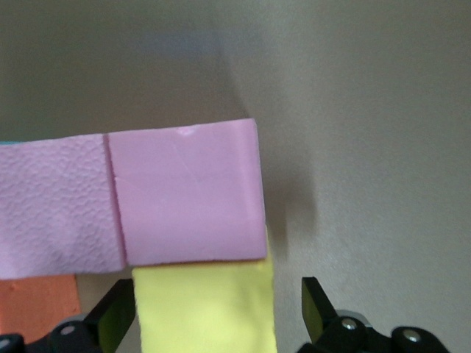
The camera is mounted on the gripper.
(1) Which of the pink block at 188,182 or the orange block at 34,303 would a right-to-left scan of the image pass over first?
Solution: The pink block
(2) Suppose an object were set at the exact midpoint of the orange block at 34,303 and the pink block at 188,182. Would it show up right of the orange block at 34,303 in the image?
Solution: Yes
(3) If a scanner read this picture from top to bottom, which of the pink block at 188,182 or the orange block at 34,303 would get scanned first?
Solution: The pink block
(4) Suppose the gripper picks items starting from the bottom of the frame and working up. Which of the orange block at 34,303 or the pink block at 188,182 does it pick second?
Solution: The pink block
